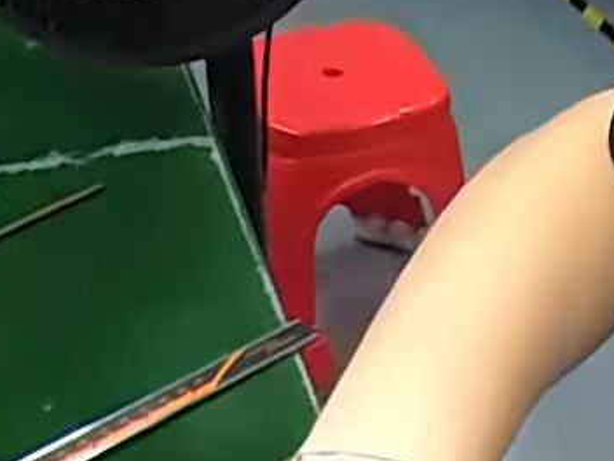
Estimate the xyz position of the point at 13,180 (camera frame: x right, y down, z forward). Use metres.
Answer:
(-0.173, -0.028, 0.608)

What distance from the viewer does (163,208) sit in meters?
0.647

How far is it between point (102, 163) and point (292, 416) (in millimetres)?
248

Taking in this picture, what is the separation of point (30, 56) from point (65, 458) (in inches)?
13.29

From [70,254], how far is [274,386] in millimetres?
237

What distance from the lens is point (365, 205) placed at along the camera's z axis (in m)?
1.674

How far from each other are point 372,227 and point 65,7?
3.707ft

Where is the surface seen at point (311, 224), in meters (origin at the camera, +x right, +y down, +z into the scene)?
(0.007, -0.007, 1.319)

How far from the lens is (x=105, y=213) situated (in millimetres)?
644

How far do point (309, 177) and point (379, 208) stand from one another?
417 mm

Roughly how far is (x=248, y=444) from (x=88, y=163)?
256 mm

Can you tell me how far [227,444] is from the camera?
0.440 meters

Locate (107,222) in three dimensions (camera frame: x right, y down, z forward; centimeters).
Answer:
(-12.6, -0.4, 64.7)

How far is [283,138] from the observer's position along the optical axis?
1219 millimetres

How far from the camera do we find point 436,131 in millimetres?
1236

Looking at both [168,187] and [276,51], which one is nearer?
[168,187]

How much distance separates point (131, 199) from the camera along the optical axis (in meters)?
0.643

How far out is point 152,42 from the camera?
63.9 centimetres

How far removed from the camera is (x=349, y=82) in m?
1.340

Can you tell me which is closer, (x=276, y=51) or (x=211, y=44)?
(x=211, y=44)
